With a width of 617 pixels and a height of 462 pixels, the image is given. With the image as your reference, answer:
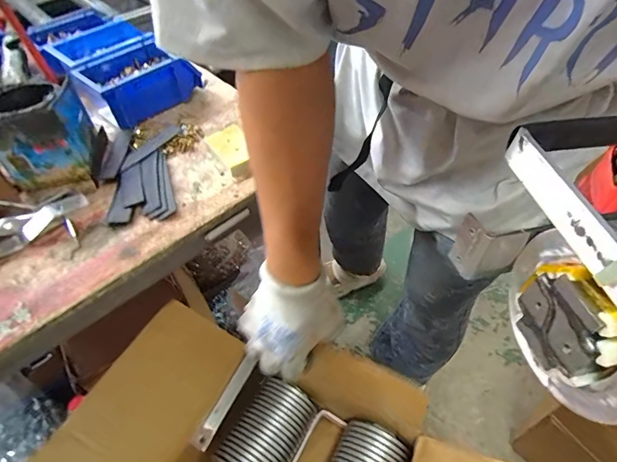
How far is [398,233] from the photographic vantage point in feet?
4.491

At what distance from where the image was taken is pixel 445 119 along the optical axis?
42.3 cm

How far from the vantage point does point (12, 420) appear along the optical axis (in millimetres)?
719

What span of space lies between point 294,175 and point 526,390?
1.027 m

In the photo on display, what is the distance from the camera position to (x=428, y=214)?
0.541 meters

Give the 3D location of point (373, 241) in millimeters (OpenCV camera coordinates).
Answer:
(165, 26, 994)

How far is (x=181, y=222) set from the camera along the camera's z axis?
17.89 inches

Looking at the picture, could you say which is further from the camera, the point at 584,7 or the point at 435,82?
the point at 435,82

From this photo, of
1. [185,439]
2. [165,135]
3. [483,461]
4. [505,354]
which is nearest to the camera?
[483,461]

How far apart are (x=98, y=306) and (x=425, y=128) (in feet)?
1.316

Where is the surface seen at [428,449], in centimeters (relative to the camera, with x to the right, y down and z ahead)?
(14.3, 26.2, 47.0)

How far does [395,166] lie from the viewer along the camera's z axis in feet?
1.713

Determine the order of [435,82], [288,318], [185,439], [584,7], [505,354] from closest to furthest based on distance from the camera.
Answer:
[584,7] → [435,82] → [288,318] → [185,439] → [505,354]

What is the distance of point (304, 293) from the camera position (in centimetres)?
38.4

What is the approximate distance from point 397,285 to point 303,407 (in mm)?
757

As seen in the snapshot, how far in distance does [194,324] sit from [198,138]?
0.273m

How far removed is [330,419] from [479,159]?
1.491ft

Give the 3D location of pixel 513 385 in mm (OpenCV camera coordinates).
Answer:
(556, 420, 1068)

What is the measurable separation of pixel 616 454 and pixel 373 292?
2.259 ft

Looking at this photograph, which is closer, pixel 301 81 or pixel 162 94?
pixel 301 81

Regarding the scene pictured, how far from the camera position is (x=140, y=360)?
53.0 cm

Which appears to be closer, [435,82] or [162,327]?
[435,82]

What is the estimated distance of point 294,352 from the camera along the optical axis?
39.3 cm
